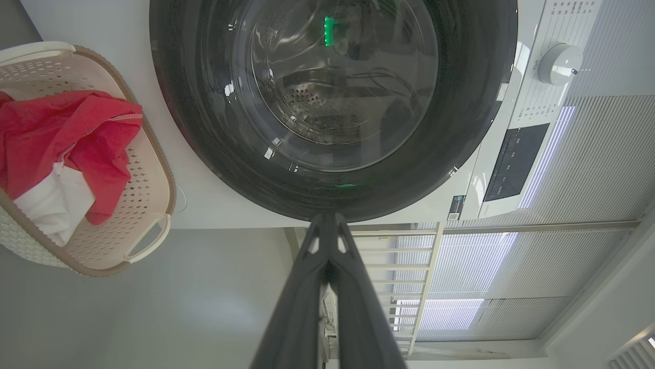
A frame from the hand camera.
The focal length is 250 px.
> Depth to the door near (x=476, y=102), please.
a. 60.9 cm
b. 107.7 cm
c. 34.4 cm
c. 34.4 cm
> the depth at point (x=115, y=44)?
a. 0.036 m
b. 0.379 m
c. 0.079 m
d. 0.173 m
b. 0.379 m
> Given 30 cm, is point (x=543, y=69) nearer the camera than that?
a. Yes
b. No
b. No
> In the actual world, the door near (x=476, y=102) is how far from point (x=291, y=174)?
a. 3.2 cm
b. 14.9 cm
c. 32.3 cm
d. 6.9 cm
c. 32.3 cm
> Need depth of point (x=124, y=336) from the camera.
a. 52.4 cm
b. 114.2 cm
a. 52.4 cm
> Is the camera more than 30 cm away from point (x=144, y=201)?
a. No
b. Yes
b. Yes
